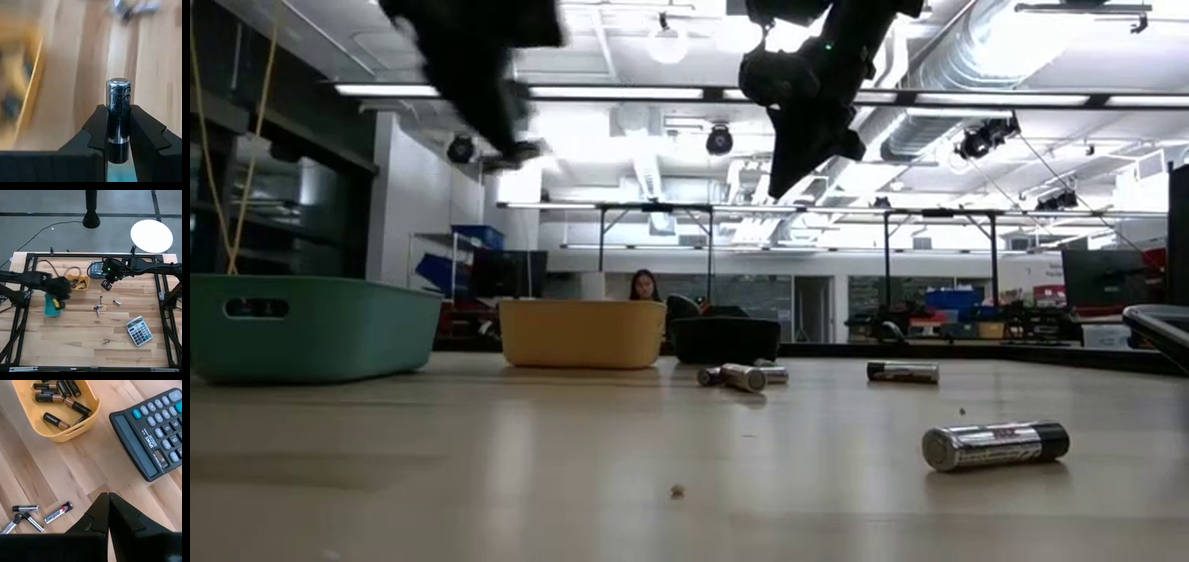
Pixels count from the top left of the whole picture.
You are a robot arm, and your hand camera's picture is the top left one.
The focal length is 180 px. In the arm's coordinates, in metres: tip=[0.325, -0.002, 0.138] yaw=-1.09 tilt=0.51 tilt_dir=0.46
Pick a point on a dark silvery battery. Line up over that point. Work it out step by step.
Dark silvery battery: at (118, 101)
Going straight down, the gripper lands at: (120, 114)
Offset right in the picture ≈ -0.003 m
Offset up in the picture ≈ 0.006 m
Picture right, in the arm's axes = (cos(yaw), sin(yaw)) = (cos(-1.09), sin(-1.09)) = (0.462, -0.887)
Picture up, in the arm's axes = (-sin(yaw), cos(yaw)) = (0.887, 0.462)
Move = offset right * picture right + offset up * picture up = -0.003 * (0.462, -0.887) + 0.006 * (0.887, 0.462) = (0.004, 0.005) m
New position = tip + move = (0.325, -0.002) + (0.004, 0.005) = (0.329, 0.003) m
Distance to move = sqrt(0.004^2 + 0.005^2) = 0.006 m
Lined up to begin with (within 0.02 m)? 0.006 < 0.02, so yes
